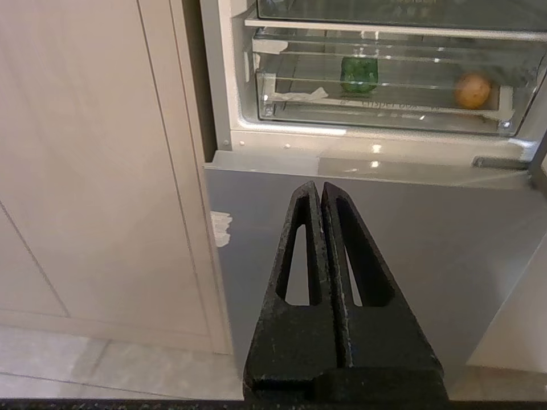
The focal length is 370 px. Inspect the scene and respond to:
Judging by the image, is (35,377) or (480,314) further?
(35,377)

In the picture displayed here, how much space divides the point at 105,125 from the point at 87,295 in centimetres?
61.9

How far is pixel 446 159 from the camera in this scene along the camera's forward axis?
62.6 centimetres

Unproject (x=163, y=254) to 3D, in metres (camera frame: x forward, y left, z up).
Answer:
(0.930, 0.275, -0.123)

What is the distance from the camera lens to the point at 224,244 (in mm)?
734

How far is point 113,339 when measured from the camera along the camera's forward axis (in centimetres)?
125.2

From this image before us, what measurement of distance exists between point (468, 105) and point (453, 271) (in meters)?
0.316

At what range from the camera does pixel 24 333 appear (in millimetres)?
1302

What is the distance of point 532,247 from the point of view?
0.643 m

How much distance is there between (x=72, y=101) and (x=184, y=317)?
669 mm

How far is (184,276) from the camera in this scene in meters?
0.968

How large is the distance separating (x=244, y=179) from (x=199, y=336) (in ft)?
2.339

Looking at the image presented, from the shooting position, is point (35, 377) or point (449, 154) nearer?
point (449, 154)

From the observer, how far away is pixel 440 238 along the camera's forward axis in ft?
2.147

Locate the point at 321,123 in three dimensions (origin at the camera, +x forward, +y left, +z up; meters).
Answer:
(0.656, -0.086, 0.146)

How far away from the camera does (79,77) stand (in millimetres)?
666

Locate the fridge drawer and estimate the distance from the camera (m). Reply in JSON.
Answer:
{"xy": [378, 117], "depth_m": 0.643}

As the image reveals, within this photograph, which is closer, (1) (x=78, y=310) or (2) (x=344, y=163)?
(2) (x=344, y=163)
